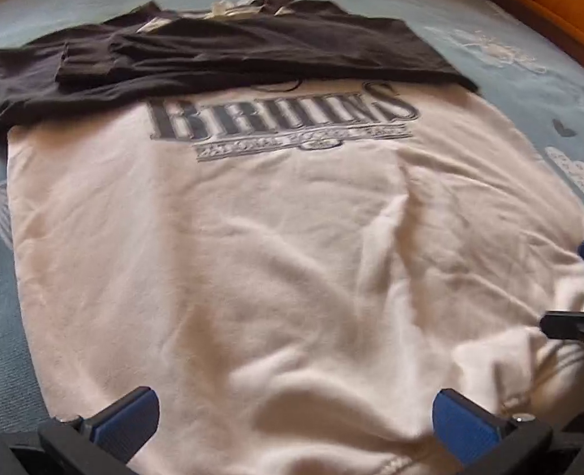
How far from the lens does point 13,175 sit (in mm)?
223

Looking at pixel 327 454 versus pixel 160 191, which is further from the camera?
pixel 160 191

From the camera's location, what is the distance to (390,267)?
0.742 ft

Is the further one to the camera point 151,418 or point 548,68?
point 548,68

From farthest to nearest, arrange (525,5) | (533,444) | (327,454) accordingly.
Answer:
1. (525,5)
2. (327,454)
3. (533,444)

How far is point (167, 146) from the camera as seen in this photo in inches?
10.37

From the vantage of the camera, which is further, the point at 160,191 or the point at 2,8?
the point at 2,8

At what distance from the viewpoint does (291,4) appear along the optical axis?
1.569 ft

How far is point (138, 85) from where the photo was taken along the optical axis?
0.988 feet

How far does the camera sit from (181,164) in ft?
0.847

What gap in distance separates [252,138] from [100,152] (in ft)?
0.345

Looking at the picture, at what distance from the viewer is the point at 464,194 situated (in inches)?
11.51

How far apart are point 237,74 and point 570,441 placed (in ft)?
1.122

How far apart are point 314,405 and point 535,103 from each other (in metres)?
0.489

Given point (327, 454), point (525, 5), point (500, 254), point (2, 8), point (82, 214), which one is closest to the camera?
point (327, 454)

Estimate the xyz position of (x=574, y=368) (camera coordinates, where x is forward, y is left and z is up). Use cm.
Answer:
(20.2, -17.0, -7.3)

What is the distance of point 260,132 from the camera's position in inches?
11.70

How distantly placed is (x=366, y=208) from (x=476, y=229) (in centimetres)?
8.1

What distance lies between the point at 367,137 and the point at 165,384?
23.3 centimetres

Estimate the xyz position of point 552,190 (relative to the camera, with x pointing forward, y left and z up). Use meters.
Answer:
(0.326, -0.233, 0.049)

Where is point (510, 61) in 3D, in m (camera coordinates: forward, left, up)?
(0.559, -0.338, 0.288)

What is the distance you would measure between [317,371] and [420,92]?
0.311 m

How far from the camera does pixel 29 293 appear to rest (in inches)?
6.87
